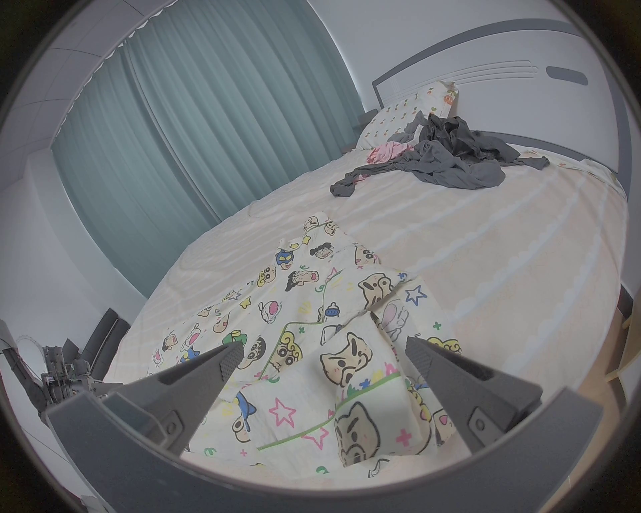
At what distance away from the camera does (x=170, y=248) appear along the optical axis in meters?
1.479

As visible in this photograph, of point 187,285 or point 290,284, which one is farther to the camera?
point 187,285

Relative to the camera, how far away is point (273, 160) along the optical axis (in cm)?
136.8

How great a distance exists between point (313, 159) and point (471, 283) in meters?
1.607

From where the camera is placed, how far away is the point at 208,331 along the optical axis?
272 millimetres

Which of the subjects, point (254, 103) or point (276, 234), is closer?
point (276, 234)

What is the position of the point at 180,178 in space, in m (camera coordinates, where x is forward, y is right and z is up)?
(1.202, -1.259, 0.710)

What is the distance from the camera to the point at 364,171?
1.844 feet

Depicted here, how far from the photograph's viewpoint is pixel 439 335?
0.441ft

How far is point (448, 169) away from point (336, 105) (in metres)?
1.519

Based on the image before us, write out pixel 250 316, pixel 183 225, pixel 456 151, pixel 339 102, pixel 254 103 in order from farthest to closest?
pixel 183 225 → pixel 339 102 → pixel 254 103 → pixel 456 151 → pixel 250 316

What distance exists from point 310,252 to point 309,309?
5.20 inches

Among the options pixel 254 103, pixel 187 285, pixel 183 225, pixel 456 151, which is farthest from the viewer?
pixel 183 225

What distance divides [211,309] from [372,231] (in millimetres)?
350

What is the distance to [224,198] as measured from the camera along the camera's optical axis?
1.415 meters

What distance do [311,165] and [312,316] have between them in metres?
1.558

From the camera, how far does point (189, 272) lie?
2.157 feet

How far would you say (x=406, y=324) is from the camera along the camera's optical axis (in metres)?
0.157

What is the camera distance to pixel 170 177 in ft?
3.831

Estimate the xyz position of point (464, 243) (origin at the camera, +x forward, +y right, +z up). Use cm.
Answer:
(19.7, 19.9, 1.9)

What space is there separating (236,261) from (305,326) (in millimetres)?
379

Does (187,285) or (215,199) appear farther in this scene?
(215,199)

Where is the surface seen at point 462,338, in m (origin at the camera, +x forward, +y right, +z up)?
(0.123, 0.132, -0.075)
